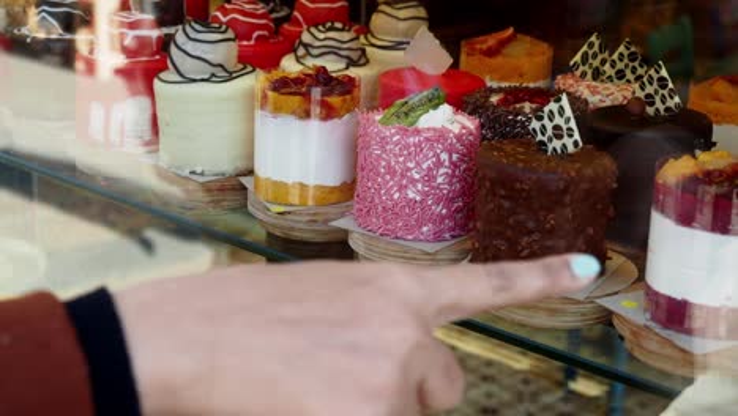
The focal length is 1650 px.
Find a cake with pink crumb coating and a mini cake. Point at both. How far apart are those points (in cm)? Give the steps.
Cake with pink crumb coating: at (417, 174), depth ≈ 95.0 cm
Mini cake: at (645, 148), depth ≈ 93.4 cm
Offset in the image plane ≈ 13.0 cm
Depth offset = 95.0 − 93.4 = 1.6 cm
Straight-line distance = √(offset in the image plane² + depth offset²) = √(13.0² + 1.6²) = 13.1 cm
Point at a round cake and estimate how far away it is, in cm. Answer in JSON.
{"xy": [205, 103], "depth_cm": 105.6}
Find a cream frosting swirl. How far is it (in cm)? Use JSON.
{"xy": [204, 55], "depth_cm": 105.8}
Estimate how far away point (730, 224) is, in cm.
83.3
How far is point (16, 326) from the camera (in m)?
0.658
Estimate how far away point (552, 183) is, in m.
0.875
